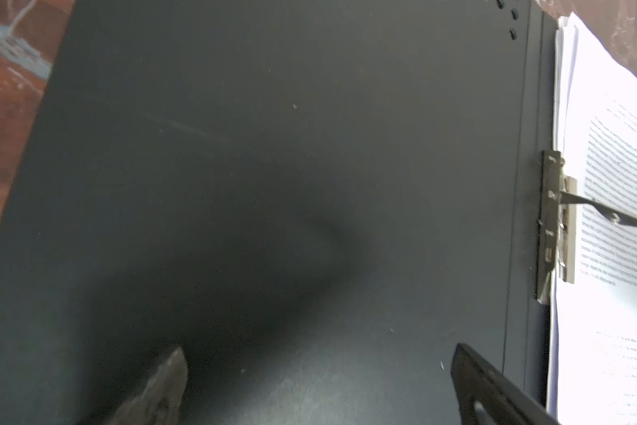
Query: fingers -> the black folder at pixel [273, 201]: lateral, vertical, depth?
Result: 17 mm left, 37 mm up and 42 mm forward.
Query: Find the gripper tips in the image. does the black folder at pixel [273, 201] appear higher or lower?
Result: Higher.
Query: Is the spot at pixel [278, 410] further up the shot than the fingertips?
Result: No.
